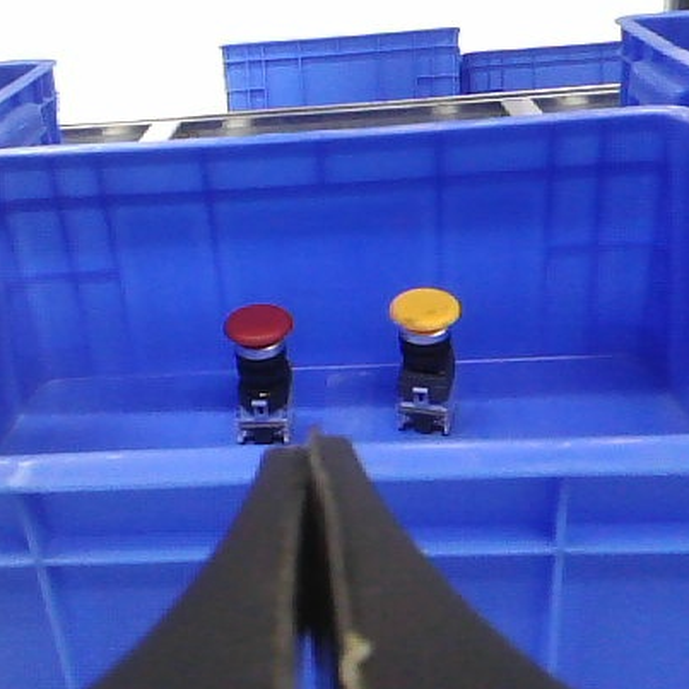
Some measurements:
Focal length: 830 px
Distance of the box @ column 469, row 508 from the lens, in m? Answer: Roughly 0.212 meters
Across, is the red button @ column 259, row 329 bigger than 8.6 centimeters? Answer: No
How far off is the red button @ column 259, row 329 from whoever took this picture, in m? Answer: Roughly 0.447 meters
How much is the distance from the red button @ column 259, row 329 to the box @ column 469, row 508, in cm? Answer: Roughly 24.6 centimeters
